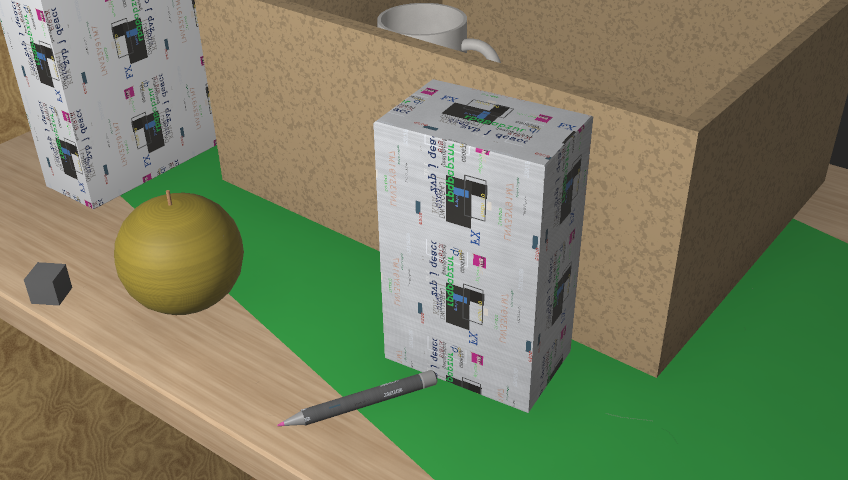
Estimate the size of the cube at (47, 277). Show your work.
Actual size: about 2.8 cm
Opposite edges: (46, 304), (49, 263)
Size in pixels = sqrt((49 - 46)^2 + (304 - 263)^2) = 41 px
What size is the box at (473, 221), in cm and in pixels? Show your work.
Actual size: about 17.8 cm
Opposite edges: (457, 385), (486, 92)
Size in pixels = sqrt((486 - 457)^2 + (385 - 92)^2) = 294 px
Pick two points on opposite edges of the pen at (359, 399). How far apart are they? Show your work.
Actual size: about 9.9 cm
Opposite edges: (277, 425), (436, 376)
Size in pixels = sqrt((436 - 277)^2 + (425 - 376)^2) = 166 px
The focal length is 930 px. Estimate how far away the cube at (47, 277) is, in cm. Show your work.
Depth = focal length * actual size / size in pixels = 930 * 2.8 / 41 = 63.5 cm
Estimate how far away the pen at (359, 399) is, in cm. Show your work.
Depth = focal length * actual size / size in pixels = 930 * 9.9 / 166 = 55.5 cm
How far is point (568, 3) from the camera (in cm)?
83.2
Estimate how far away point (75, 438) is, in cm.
124.5
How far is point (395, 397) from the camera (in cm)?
56.2
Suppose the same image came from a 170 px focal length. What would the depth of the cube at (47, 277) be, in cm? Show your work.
Depth = focal length * actual size / size in pixels = 170 * 2.8 / 41 = 11.6 cm
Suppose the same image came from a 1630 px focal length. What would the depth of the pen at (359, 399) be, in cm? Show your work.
Depth = focal length * actual size / size in pixels = 1630 * 9.9 / 166 = 97.2 cm
